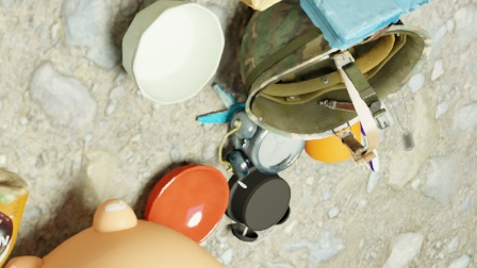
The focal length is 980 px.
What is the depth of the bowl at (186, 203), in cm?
120.2
